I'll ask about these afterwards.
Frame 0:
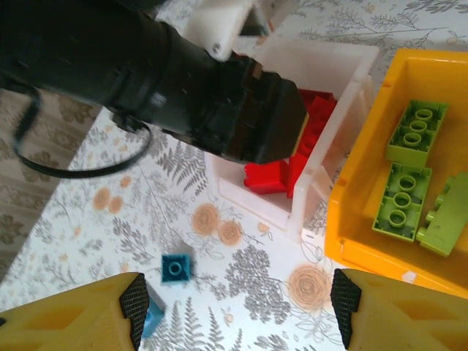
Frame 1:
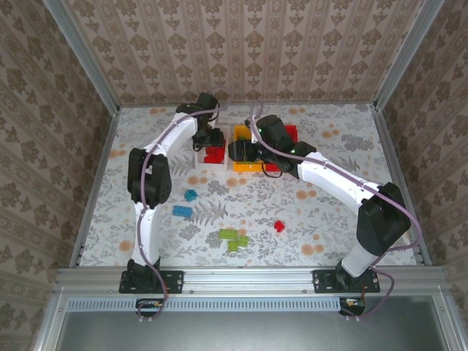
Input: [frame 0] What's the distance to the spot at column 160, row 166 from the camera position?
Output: About 432 mm.
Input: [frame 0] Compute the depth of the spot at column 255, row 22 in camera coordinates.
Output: About 183 mm.
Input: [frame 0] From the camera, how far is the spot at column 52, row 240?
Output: About 495 mm.
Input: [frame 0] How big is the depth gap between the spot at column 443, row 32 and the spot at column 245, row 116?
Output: About 132 mm.
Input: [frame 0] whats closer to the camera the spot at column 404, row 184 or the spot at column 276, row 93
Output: The spot at column 276, row 93.
